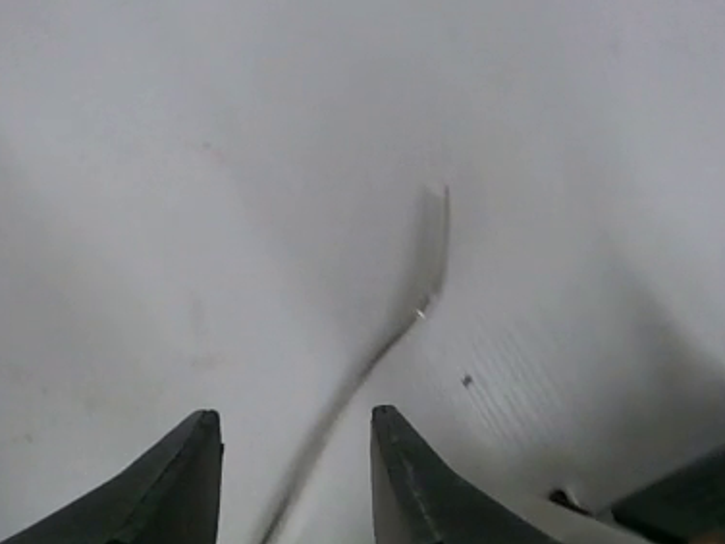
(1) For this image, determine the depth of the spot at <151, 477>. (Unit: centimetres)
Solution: 10.2
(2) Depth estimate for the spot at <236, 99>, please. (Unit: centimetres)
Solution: 34.4
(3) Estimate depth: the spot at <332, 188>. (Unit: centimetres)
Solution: 34.3
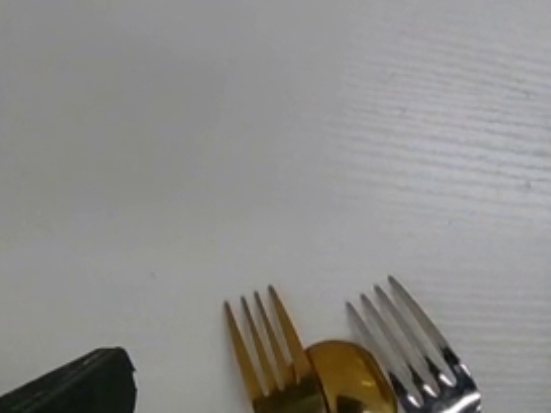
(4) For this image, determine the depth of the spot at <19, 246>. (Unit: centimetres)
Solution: 28.5
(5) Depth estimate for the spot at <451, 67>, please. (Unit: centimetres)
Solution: 29.4
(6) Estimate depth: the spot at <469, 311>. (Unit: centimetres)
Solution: 28.7
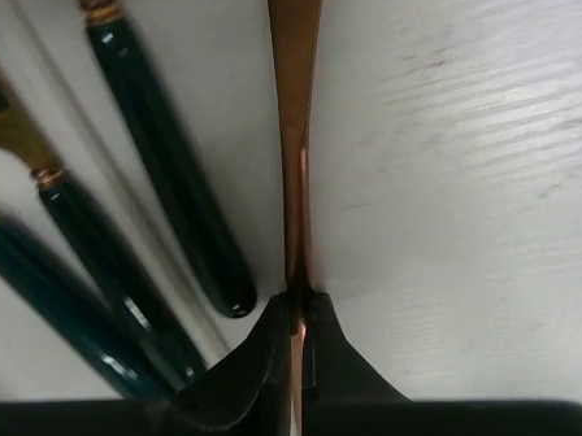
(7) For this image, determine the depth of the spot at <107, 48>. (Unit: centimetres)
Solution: 11.1
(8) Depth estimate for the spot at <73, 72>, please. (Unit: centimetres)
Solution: 11.8
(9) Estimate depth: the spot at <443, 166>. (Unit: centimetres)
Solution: 12.3
